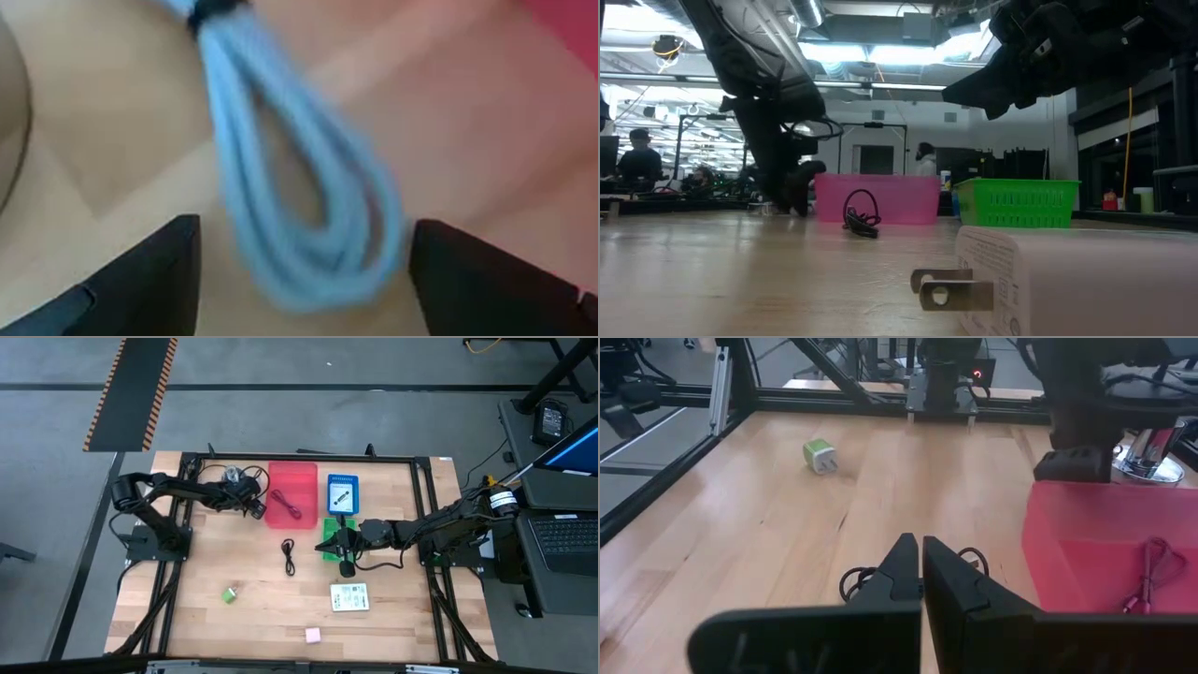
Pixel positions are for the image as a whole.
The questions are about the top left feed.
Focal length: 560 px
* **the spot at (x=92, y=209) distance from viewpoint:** 11.2 centimeters.
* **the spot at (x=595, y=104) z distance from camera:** 11.9 centimeters.
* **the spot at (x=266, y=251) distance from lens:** 10.9 centimeters.
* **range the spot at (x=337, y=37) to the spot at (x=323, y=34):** 0.3 centimeters.
